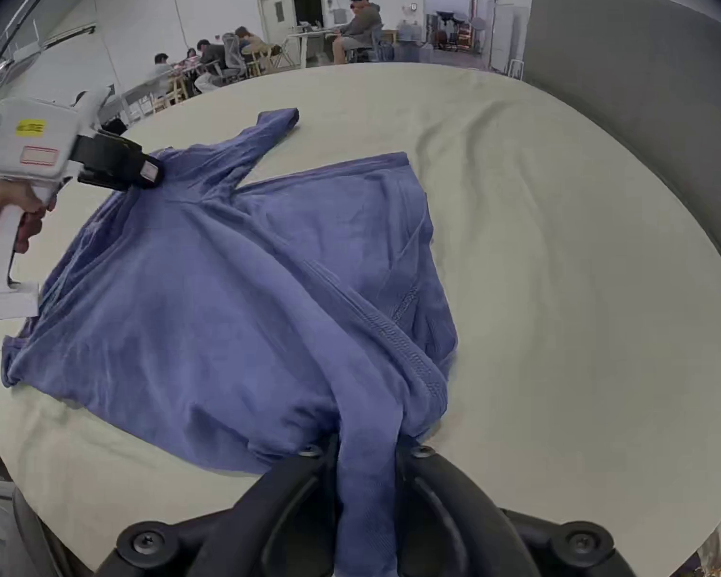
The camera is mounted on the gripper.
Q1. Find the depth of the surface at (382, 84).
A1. Roughly 0.531 metres.

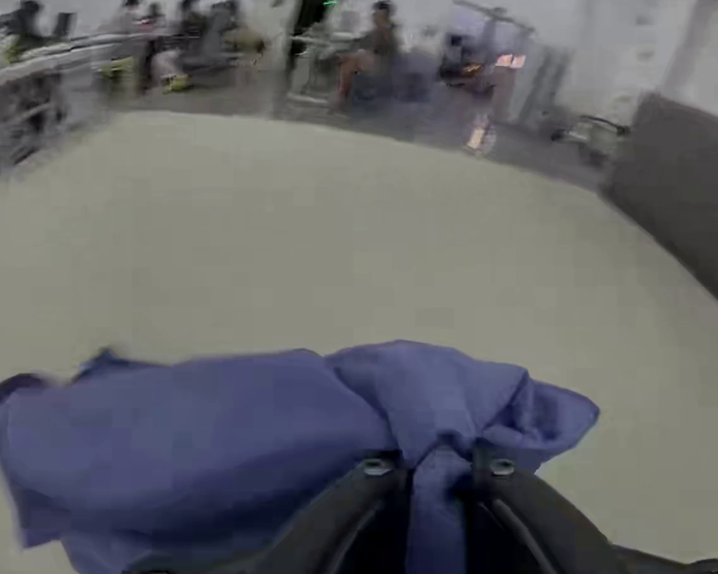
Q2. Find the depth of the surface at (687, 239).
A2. Roughly 0.805 metres.

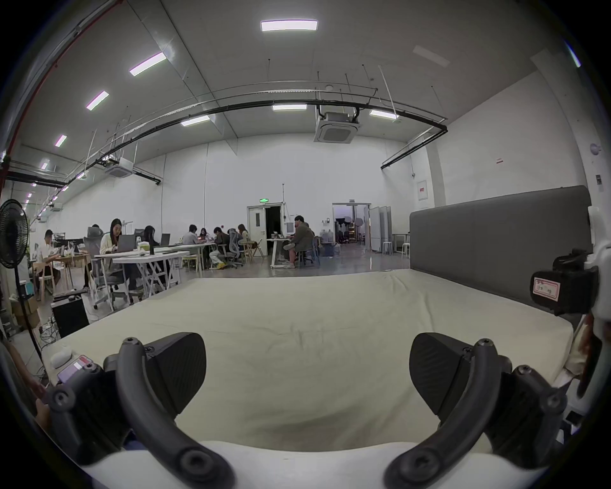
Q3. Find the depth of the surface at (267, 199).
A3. Roughly 7.135 metres.

